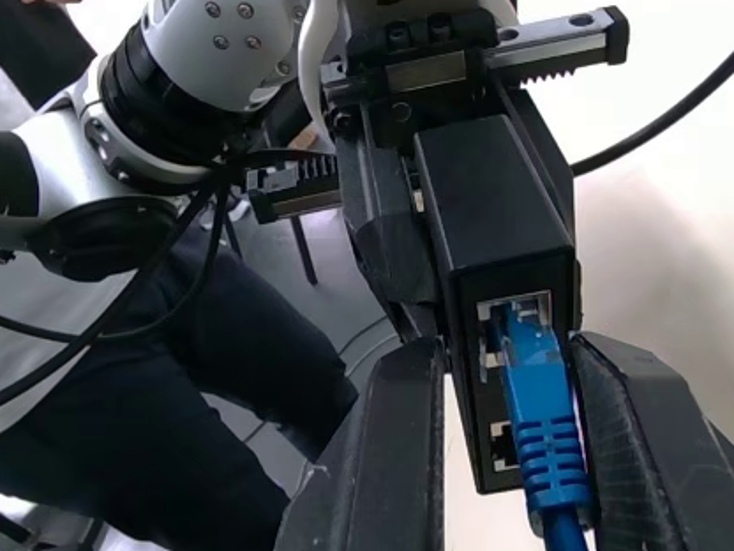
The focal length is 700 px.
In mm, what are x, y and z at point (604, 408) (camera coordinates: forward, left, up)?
(77, -27, -15)

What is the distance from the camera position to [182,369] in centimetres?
75.6

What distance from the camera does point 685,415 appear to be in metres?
0.068

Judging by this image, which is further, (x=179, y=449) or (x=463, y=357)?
(x=179, y=449)

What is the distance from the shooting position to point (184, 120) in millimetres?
289

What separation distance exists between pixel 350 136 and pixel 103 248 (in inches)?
7.64

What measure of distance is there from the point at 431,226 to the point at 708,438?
0.064 meters

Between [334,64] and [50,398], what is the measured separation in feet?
1.916

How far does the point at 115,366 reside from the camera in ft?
2.246

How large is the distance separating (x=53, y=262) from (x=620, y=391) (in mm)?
302

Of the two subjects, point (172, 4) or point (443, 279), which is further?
point (172, 4)

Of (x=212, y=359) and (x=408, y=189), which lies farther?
(x=212, y=359)

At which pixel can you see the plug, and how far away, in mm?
[535,382], 91 mm

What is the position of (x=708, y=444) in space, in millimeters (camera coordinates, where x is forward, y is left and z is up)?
(65, -33, -16)

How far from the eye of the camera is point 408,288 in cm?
12.4

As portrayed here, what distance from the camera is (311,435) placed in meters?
0.942

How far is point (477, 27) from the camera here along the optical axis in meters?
0.156

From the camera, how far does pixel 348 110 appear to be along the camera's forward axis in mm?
161
